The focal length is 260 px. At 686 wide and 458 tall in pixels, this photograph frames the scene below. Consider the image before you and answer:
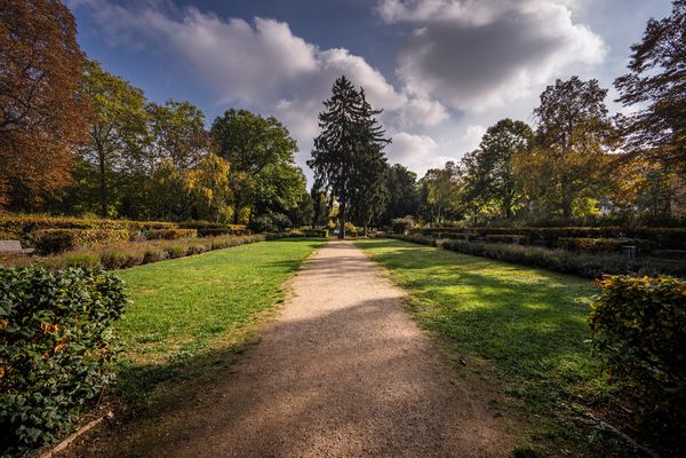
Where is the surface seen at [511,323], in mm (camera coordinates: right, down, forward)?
(3127, 1749, 4824)

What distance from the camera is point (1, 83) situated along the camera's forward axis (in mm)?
12375

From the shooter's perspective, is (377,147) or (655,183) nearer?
(655,183)

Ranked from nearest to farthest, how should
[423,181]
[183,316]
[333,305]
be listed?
[183,316], [333,305], [423,181]

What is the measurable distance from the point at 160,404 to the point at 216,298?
3.92 meters

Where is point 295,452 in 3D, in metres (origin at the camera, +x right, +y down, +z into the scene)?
(-0.39, 1.84, 2.14)

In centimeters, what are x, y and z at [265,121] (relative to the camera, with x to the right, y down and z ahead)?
(-1033, -1431, 3481)

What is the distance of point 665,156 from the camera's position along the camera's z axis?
1403cm

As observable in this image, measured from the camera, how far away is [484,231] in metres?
23.0

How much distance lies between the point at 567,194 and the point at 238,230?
3200 cm

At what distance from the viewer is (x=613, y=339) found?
245cm

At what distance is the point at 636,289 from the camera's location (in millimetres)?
2330

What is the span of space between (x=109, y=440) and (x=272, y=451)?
1475mm

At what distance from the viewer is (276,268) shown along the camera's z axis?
1069cm

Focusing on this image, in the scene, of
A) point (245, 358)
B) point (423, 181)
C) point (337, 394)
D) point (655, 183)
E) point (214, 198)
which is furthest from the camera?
point (423, 181)

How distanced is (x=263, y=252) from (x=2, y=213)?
13396mm

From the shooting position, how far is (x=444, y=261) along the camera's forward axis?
12.6 m

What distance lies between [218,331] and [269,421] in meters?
2.61

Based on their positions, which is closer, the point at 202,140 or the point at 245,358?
the point at 245,358

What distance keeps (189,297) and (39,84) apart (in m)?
16.7

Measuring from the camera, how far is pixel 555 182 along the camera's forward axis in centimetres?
2283

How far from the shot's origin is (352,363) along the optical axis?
3.59m

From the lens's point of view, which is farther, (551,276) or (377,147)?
(377,147)
